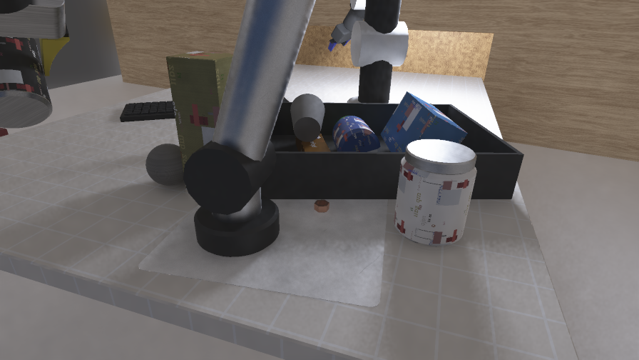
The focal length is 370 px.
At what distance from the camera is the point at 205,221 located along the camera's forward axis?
43.8 centimetres

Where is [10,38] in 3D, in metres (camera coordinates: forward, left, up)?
(0.437, 0.365, 0.166)

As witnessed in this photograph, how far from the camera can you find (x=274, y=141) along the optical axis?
2.570ft

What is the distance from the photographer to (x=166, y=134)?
0.821 metres

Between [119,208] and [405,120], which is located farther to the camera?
[405,120]

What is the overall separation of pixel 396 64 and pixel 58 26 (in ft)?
2.383

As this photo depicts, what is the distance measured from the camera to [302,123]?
661 millimetres

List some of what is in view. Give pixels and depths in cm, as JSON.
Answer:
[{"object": "cup", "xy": [307, 116], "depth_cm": 65.5}, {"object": "ball", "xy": [165, 164], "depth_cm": 55.7}, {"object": "nut", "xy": [321, 206], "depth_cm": 52.6}, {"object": "jar", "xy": [354, 136], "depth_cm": 60.8}]

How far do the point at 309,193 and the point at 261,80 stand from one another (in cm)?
23.8

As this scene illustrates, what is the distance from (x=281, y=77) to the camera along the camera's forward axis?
1.191 ft

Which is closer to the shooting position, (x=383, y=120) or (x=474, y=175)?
(x=474, y=175)

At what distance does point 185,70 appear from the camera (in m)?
0.499

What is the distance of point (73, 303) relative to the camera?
4.635 feet

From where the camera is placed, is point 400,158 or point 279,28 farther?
point 400,158

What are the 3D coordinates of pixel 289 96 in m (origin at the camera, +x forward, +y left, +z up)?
(1.181, 0.094, 0.267)

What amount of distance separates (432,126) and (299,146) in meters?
0.250

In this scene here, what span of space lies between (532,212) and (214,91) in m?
2.126

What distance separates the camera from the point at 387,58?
2.979 feet
